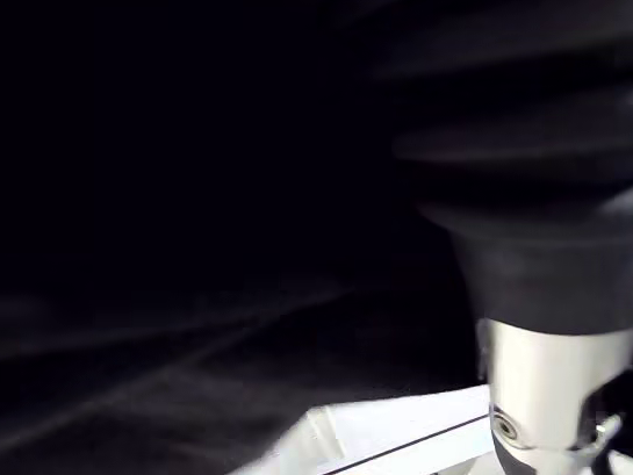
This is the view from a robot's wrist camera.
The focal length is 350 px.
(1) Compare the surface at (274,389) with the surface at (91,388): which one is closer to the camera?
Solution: surface at (91,388)
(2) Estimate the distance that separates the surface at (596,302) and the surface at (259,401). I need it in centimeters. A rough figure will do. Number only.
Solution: 10
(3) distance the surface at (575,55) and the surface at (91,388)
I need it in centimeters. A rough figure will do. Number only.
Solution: 12
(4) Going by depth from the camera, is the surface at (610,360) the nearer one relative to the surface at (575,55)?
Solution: Nope
